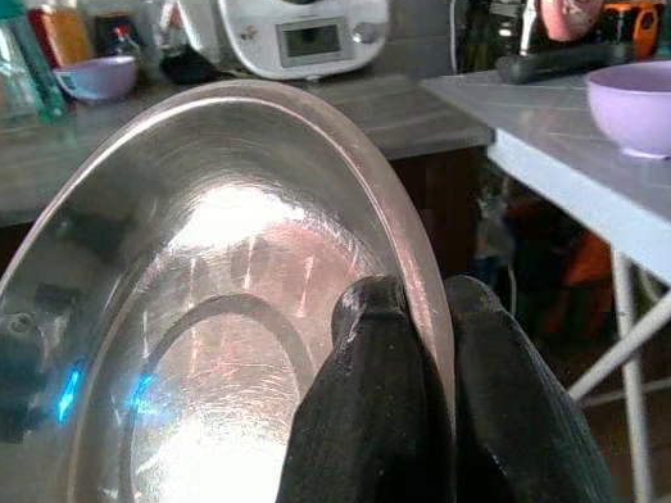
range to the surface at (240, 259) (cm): 15.7
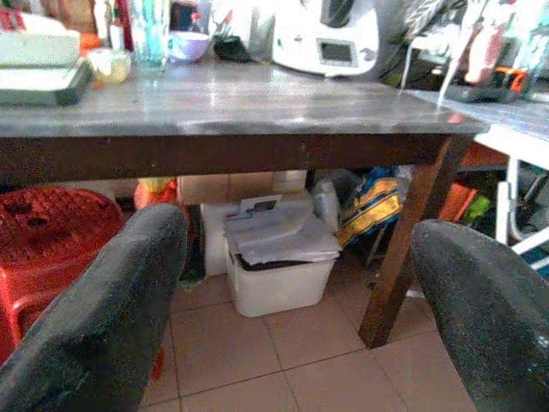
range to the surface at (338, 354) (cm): 100.3
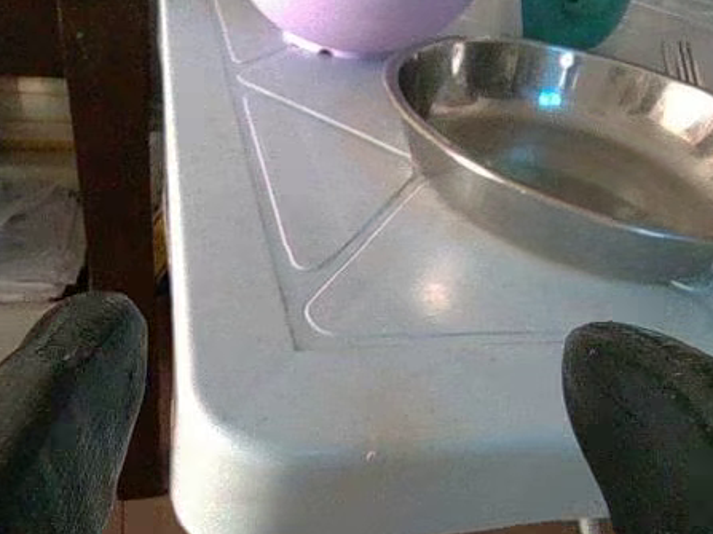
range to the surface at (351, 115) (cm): 28.4
